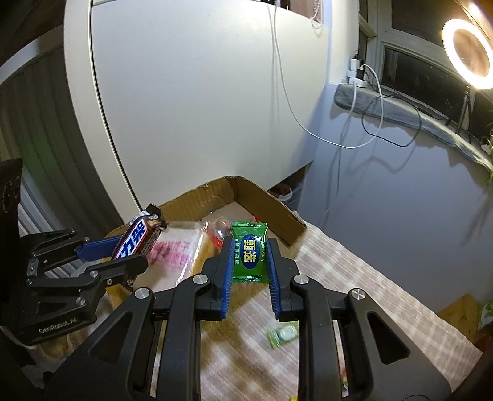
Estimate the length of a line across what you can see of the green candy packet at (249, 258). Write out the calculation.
Actual size ≈ 4.1 cm
Opposite edges: (249, 221), (249, 282)
Apparent size = 282 - 221 = 61 px
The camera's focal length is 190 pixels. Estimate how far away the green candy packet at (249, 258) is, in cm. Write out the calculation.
Depth = focal length × actual size / apparent size = 190 × 4.1 / 61 = 12.8 cm
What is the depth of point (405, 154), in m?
0.427
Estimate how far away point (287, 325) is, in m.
0.191
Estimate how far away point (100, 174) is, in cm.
22.1
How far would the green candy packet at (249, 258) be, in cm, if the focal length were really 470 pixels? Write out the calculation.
Depth = focal length × actual size / apparent size = 470 × 4.1 / 61 = 31.6 cm
